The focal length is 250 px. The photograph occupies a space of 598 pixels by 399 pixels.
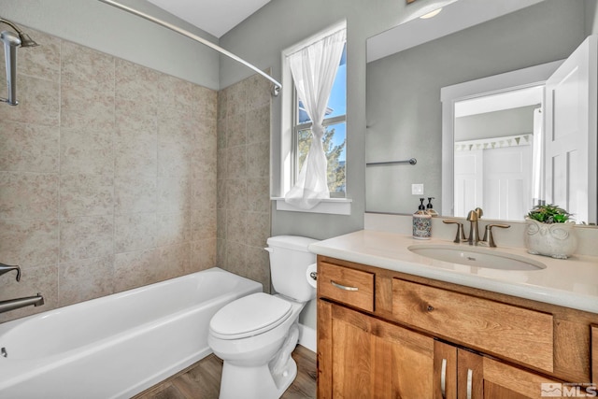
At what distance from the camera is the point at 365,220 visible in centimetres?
148

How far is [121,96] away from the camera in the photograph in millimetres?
1875

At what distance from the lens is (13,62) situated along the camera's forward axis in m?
1.21

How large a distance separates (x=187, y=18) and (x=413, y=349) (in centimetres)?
283

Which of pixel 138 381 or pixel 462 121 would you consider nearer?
pixel 462 121

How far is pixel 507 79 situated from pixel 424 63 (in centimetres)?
38

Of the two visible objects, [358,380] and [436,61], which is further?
[436,61]

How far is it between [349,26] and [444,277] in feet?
5.02

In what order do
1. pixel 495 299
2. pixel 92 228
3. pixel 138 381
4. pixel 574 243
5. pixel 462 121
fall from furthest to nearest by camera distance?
pixel 92 228 > pixel 138 381 > pixel 462 121 > pixel 574 243 > pixel 495 299

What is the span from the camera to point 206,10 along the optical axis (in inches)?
82.7

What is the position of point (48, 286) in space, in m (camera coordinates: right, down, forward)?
(-1.59, 0.55, 1.60)

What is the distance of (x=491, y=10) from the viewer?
110cm

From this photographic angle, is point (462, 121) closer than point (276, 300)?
Yes

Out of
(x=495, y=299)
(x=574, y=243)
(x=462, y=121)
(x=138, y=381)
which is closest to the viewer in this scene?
(x=495, y=299)

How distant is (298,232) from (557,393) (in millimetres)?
1416

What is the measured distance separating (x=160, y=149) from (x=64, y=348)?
4.77 feet

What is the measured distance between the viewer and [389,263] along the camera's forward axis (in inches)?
32.9

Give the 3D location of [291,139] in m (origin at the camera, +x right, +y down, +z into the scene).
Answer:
(-0.06, -0.48, 2.02)

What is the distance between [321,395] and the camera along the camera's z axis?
1042 millimetres

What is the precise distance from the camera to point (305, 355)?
1720mm

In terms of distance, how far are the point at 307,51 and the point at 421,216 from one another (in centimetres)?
139

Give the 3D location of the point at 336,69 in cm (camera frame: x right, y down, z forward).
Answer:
(25, -85, 165)

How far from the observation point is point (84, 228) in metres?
1.73
